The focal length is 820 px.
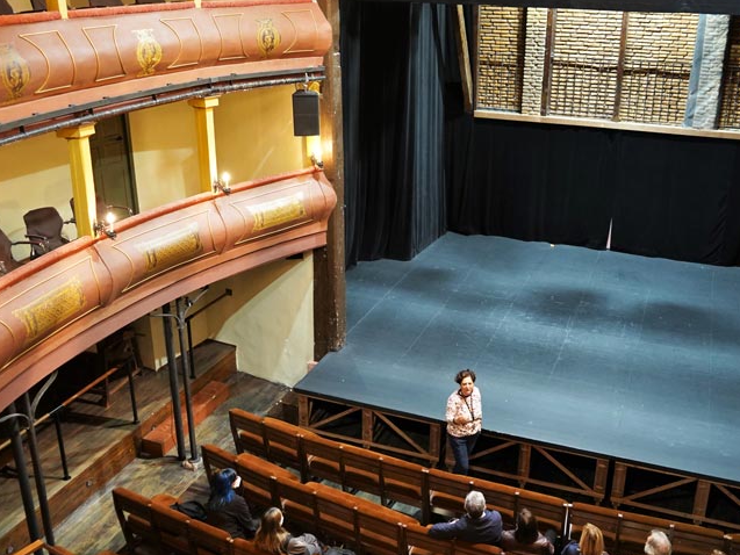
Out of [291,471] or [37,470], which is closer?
[37,470]

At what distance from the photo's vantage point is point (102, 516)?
869 cm

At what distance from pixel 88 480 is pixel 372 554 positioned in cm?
333

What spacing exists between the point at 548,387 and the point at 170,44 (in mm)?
5461

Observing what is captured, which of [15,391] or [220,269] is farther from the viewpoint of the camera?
[220,269]

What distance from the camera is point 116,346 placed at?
10287 millimetres

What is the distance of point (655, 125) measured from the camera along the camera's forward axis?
12509 mm

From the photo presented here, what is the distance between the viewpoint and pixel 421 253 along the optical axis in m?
13.3

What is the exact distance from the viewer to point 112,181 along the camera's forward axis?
10.2 metres

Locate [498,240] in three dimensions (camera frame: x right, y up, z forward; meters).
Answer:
(2.20, 0.62, 13.94)

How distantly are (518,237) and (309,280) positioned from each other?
15.7 ft

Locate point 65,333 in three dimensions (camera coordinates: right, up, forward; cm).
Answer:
(-268, -50, 743)

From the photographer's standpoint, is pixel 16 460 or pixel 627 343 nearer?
pixel 16 460

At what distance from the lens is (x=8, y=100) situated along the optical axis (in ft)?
21.2

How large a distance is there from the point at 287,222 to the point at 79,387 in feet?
10.1

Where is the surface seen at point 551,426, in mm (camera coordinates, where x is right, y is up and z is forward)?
(1907, -1567, 8624)

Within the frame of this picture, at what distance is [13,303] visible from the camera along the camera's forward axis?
264 inches

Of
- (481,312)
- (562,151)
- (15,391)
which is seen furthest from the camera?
(562,151)

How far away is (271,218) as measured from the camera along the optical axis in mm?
9351

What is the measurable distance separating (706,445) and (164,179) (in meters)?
7.21

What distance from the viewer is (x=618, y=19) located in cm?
1234

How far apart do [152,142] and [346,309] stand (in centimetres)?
331

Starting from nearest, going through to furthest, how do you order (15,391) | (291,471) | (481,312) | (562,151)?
(15,391), (291,471), (481,312), (562,151)
